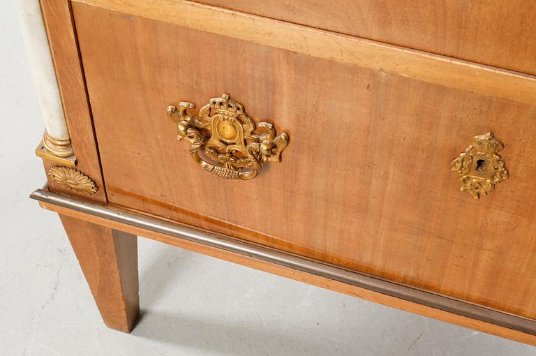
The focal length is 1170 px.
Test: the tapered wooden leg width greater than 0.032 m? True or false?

True.

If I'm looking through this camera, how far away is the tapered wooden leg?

Around 1.25 m.

